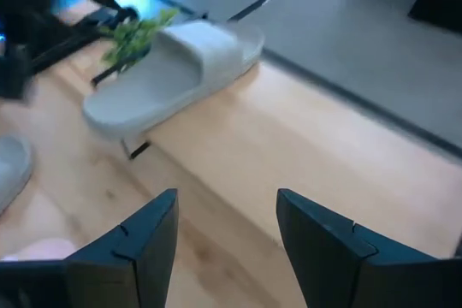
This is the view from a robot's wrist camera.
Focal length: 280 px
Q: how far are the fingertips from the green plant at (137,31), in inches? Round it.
17 inches
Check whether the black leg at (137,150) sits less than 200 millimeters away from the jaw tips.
no
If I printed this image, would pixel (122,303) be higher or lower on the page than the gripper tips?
lower
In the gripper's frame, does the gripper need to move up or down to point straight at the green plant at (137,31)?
up
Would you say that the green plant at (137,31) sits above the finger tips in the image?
yes
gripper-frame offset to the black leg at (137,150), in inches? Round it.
5 inches to the left; 4 inches down; 15 inches forward
